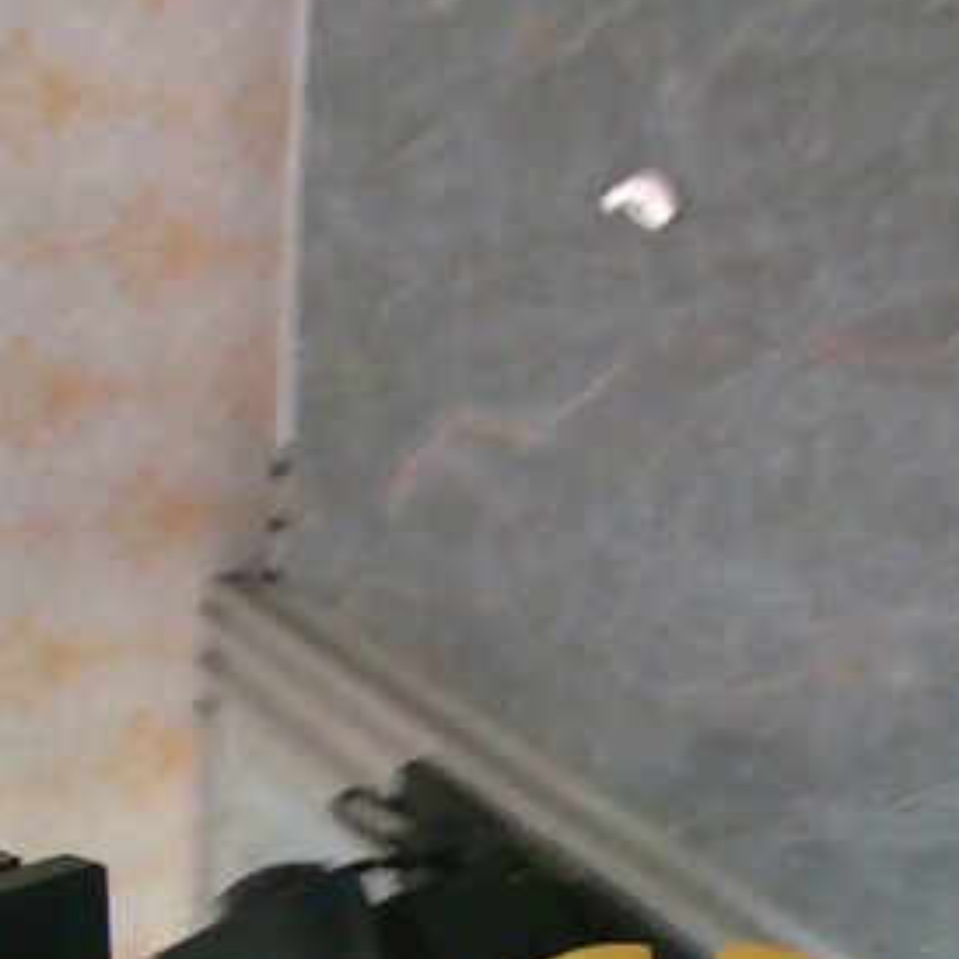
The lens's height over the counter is 0.31m.
